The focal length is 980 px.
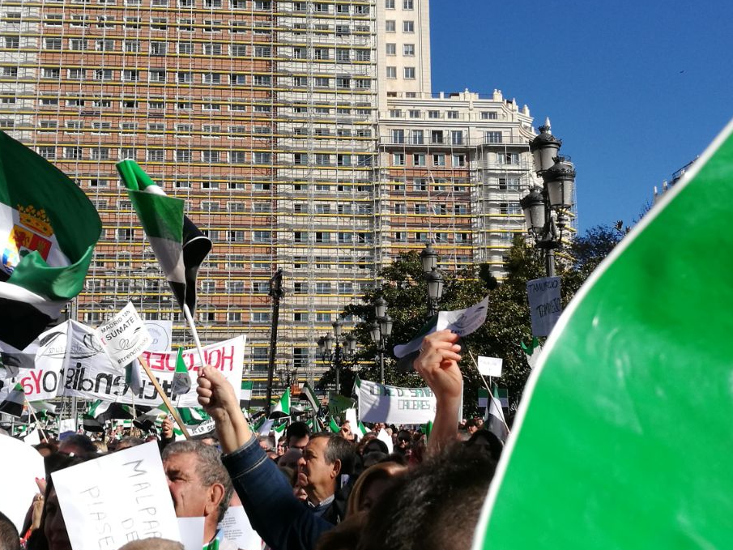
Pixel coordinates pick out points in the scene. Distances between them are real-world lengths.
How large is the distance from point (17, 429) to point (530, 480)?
24.5 metres

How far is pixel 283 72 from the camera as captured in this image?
79.1m

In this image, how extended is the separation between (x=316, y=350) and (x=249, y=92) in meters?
21.3

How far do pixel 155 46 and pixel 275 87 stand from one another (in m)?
10.1

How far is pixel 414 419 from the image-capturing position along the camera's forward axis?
13.6 metres

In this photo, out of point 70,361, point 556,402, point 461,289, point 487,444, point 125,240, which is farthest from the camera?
point 125,240

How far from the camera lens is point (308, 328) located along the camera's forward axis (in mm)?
75812

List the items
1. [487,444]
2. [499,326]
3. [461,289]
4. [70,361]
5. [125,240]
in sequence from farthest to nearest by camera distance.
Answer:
[125,240]
[461,289]
[499,326]
[70,361]
[487,444]

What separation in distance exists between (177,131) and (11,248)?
72.0m

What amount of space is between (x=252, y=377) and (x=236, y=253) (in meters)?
9.75

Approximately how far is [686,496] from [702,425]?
96 millimetres

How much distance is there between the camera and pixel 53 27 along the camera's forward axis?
7756 centimetres

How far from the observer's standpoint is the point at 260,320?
76.1 m

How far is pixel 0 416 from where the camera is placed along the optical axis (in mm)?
50729

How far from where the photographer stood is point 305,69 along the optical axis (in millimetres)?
79412

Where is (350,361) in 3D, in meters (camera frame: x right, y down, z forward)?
(-0.90, 4.74, 54.17)

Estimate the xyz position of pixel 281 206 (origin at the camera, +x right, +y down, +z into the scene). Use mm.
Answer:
(-6710, -5439, 77307)

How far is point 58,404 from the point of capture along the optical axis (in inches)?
1394

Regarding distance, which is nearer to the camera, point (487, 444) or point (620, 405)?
point (620, 405)

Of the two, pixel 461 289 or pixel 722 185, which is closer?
pixel 722 185

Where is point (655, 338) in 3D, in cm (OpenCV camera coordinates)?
(38, 8, 128)

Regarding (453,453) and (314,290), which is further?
(314,290)

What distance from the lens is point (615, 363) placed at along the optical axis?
48.8 inches
